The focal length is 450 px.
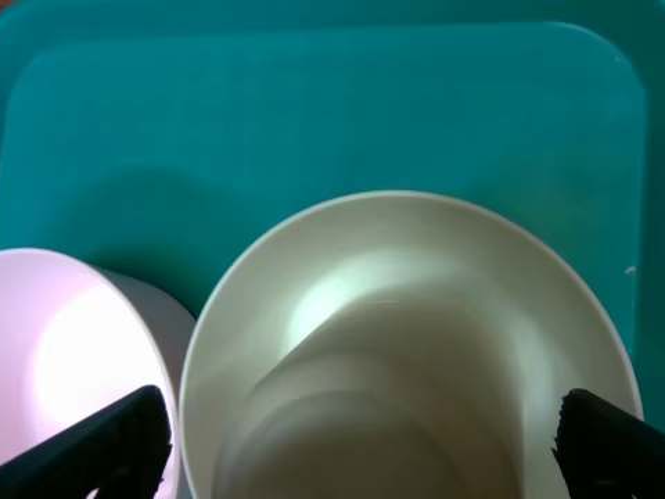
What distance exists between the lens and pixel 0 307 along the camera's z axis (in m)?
0.171

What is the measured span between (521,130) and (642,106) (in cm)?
3.8

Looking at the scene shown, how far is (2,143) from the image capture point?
222 mm

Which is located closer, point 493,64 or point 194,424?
point 194,424

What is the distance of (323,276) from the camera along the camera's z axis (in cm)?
14.8

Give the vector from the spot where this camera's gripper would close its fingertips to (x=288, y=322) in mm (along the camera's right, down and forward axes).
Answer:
(-20, -10, 58)

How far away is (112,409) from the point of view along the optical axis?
82 millimetres

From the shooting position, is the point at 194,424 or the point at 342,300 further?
the point at 342,300

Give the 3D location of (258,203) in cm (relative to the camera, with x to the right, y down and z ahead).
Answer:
(-2.9, -1.9, 18.1)

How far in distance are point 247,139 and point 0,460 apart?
15.9 centimetres

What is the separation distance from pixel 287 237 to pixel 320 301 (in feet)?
0.117

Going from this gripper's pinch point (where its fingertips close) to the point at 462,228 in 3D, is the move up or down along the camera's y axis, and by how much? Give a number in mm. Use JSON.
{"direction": "up", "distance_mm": 40}

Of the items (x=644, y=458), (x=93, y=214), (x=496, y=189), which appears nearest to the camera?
(x=644, y=458)

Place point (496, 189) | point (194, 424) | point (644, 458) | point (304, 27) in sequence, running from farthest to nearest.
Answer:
point (304, 27) > point (496, 189) > point (194, 424) > point (644, 458)

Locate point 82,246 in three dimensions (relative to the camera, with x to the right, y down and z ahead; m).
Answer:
(-0.110, -0.002, 0.205)

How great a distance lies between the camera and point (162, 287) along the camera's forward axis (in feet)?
0.629

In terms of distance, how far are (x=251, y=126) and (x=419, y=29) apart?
75 mm

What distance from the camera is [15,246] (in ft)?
0.710

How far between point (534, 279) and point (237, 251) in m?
0.114

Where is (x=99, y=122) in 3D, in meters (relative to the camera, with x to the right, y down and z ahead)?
(-0.104, -0.057, 0.207)

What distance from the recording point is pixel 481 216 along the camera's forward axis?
0.360ft

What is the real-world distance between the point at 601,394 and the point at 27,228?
238mm

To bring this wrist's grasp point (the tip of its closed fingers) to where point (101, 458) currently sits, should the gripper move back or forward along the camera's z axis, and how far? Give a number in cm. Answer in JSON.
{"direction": "back", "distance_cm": 2.0}

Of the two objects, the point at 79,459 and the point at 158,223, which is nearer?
the point at 79,459

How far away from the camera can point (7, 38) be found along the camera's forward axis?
211mm

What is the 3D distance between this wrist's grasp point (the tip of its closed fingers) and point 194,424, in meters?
0.058

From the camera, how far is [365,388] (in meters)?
0.076
